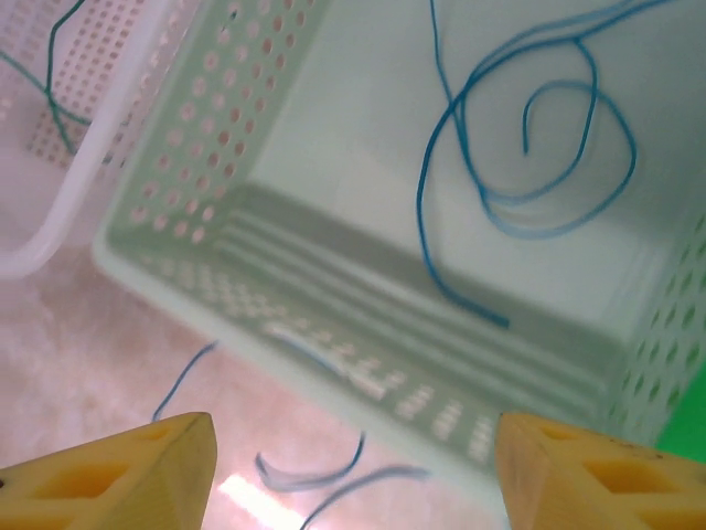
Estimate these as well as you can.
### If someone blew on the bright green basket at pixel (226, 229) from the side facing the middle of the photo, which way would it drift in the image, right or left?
left

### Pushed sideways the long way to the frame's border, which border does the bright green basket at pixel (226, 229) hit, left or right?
right

